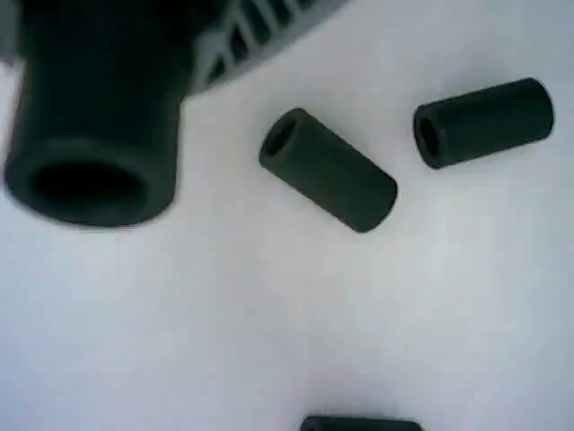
### Please tell me the depth of the spot at (318, 396) as seen from the camera. Give it in centimetres.
21.6 cm

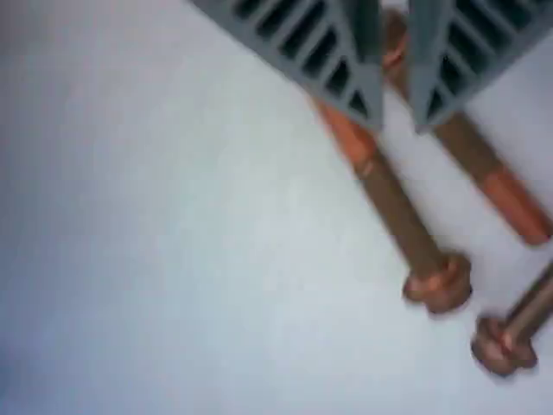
### Please tell me the depth of the spot at (251, 395) as seen from the camera. Give it in centimetres.
18.2 cm

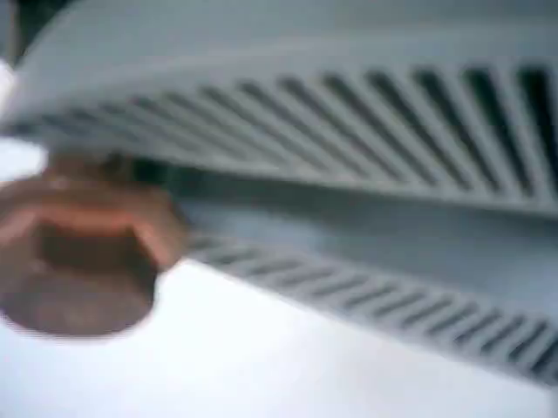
### Please tell me the depth of the spot at (486, 389) as seen from the camera. Give it in centimetres.
20.6 cm

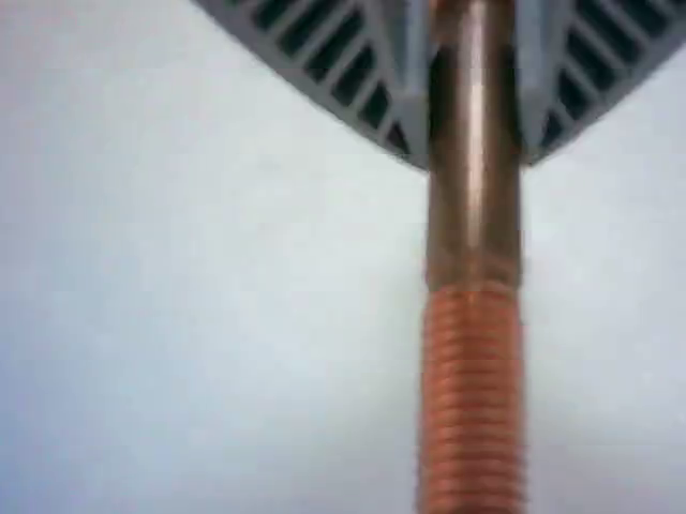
### Please tell me the depth of the spot at (101, 338) as seen from the camera. Give it in centimetres.
19.5 cm

